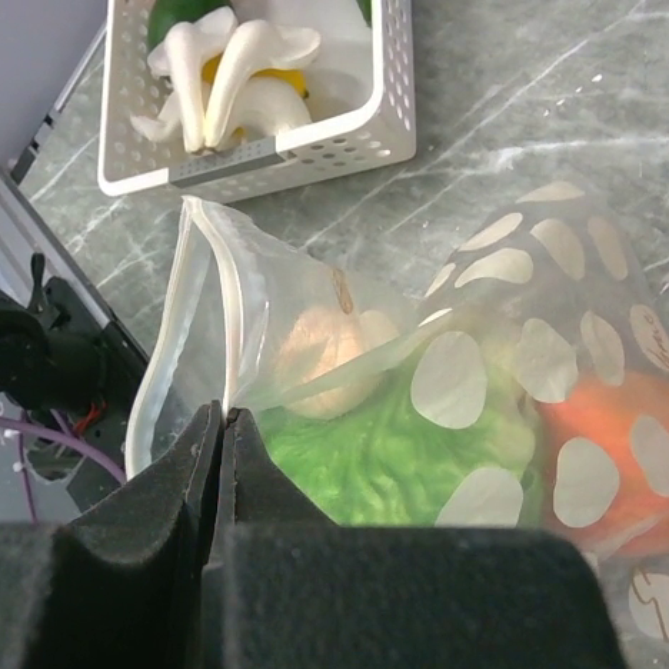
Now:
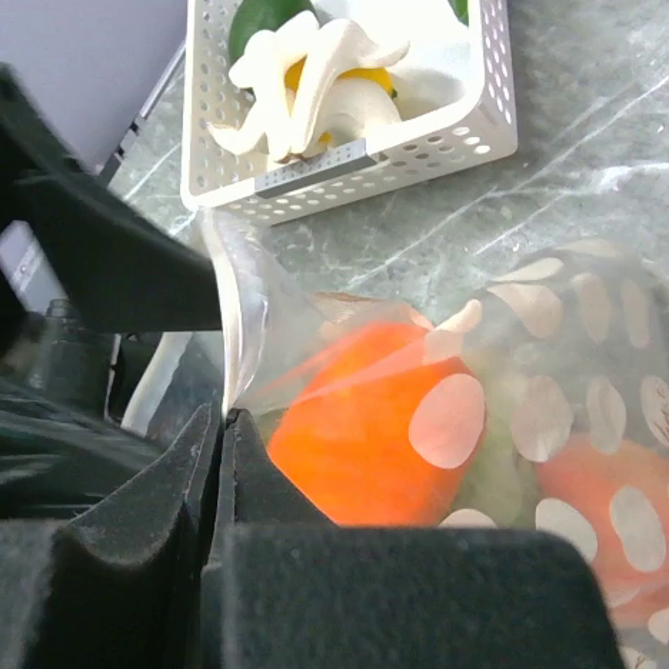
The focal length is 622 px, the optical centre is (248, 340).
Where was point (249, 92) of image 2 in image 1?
[167, 79]
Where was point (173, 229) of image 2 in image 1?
[94, 220]
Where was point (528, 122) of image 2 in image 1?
[429, 109]
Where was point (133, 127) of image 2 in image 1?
[48, 121]
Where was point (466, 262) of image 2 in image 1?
[381, 239]
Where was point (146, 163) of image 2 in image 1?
[63, 156]
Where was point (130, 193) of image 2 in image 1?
[47, 186]
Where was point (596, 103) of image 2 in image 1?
[491, 91]
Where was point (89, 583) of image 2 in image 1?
on the gripper
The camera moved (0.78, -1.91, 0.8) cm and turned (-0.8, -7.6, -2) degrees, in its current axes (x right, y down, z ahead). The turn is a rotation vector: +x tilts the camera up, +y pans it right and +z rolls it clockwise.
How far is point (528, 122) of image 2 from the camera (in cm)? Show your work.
Same point in image 1: (429, 109)
Lens distortion: small
Without the rotation = (429, 109) rotated by (0.8, 7.6, 2) degrees = (533, 95)
Shift in y = 95 - 122 = -27 px
Pixels from centre = 95 - 340 = -245 px
Depth = (focal length * move down - pixels from centre * move ahead) / shift = (622 * (-1.91) - (-245) * 0.8) / (-27) = (-1188.02 - (-196)) / (-27) = -992.02 / (-27) = 36.7 cm
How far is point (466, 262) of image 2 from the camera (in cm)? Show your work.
Same point in image 1: (381, 239)
Lens distortion: small
Without the rotation = (381, 239) rotated by (0.8, 7.6, 2) degrees = (475, 232)
Shift in y = 232 - 262 = -30 px
Pixels from centre = 232 - 340 = -108 px
Depth = (focal length * move down - pixels from centre * move ahead) / shift = (622 * (-1.91) - (-108) * 0.8) / (-30) = (-1188.02 - (-86.4)) / (-30) = -1101.62 / (-30) = 36.7 cm
